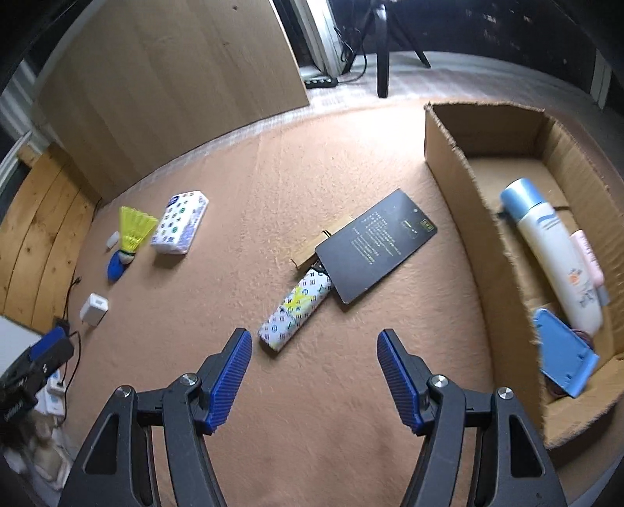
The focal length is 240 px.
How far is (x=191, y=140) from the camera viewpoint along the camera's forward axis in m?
0.359

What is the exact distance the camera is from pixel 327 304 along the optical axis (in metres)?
0.183

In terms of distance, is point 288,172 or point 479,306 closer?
point 479,306

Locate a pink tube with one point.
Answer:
(587, 250)

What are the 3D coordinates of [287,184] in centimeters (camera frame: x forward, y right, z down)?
(24.8, -2.8, -9.1)

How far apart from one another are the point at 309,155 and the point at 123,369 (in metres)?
0.358

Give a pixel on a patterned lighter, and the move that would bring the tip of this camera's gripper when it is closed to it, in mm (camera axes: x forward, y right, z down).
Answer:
(295, 310), offset (47, -15, -6)

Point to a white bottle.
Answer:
(554, 257)

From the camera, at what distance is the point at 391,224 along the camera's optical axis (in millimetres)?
186

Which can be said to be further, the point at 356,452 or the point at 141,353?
the point at 141,353

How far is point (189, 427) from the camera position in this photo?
0.052m

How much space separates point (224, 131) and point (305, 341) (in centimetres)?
37.7

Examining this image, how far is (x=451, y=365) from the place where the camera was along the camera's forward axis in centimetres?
13.9

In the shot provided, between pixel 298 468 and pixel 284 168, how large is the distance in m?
0.298

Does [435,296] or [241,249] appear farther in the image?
[241,249]

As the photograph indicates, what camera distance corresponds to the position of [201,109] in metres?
0.310

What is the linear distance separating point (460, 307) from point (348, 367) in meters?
0.094

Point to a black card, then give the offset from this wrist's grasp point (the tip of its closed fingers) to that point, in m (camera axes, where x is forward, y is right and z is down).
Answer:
(376, 244), offset (0.054, 0.049, -0.056)

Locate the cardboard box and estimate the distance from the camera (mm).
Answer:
(464,187), 140 mm

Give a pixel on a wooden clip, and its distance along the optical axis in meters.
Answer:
(322, 242), 0.192 meters

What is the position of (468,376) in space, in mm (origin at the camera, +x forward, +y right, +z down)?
(131, 109, 76)

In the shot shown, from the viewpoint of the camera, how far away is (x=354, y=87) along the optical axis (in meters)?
0.320

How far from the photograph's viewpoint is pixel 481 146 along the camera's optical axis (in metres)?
0.186
